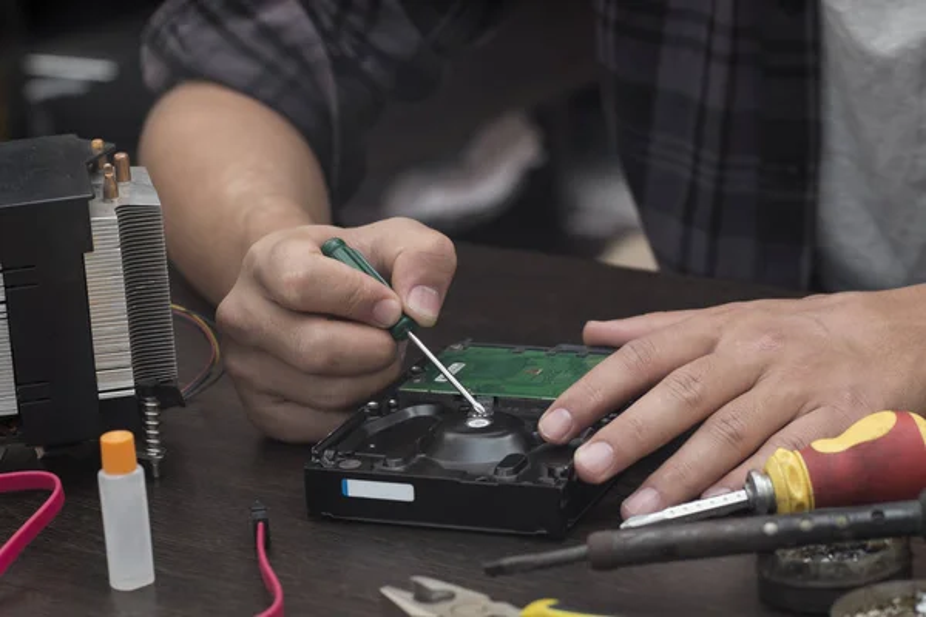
the white plastic bottle at x=125, y=514 longest dimension (centimetres): 6
deeper of the green pcb and the white plastic bottle at x=125, y=514: green pcb
